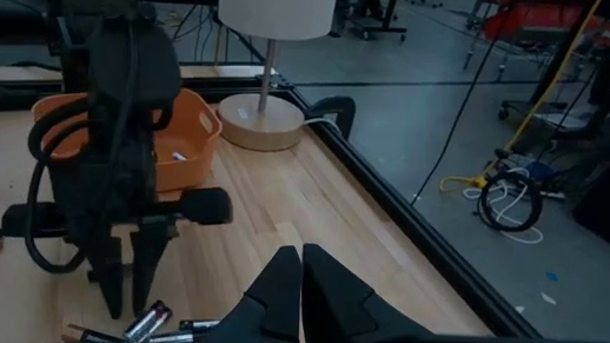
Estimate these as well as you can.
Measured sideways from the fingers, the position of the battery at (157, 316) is 94 mm left.
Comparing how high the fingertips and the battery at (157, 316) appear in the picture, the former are higher.
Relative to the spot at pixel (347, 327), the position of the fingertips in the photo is higher.
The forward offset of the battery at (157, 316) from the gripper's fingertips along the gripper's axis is 177 mm.
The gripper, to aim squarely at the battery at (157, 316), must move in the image down.
